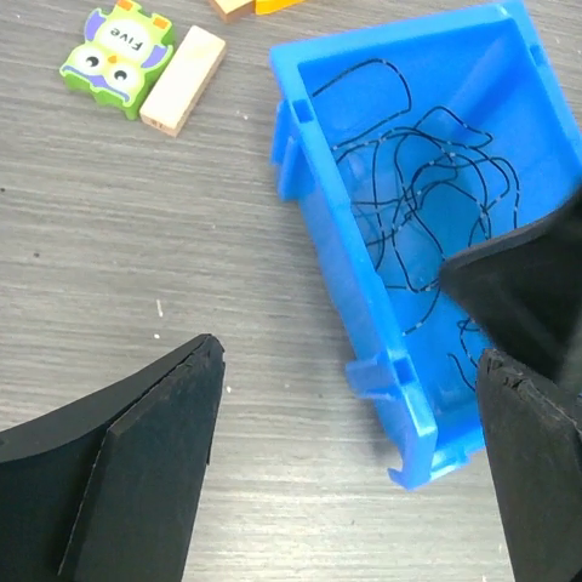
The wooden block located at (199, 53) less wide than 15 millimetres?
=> no
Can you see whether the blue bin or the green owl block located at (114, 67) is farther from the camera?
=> the blue bin
